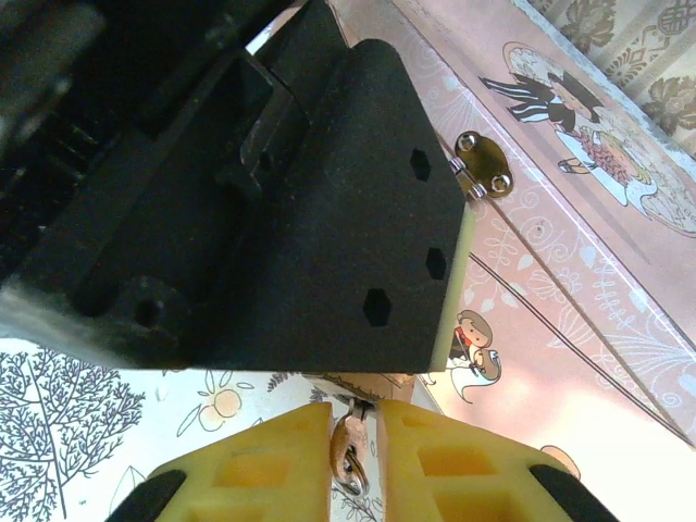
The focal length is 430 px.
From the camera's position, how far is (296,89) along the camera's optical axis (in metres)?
0.061

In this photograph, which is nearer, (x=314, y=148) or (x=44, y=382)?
(x=314, y=148)

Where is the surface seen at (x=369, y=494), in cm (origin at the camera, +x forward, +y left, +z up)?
(16.5, -0.7, -9.1)

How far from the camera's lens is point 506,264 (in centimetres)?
12.8

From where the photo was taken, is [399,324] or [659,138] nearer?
[399,324]

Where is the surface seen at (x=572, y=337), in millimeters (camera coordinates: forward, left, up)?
(121, -64, -22)

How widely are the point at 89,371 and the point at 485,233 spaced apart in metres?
0.146

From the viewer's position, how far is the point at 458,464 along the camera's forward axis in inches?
2.83

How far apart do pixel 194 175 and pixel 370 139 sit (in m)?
0.027

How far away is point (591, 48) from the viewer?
0.520 meters

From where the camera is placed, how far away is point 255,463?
0.071 meters

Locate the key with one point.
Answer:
[346,450]

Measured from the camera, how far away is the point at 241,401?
16.6 centimetres

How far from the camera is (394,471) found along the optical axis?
0.207 ft

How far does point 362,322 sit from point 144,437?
0.128 metres

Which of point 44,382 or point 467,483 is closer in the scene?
point 467,483

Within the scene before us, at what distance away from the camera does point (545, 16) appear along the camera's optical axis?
54.6 centimetres
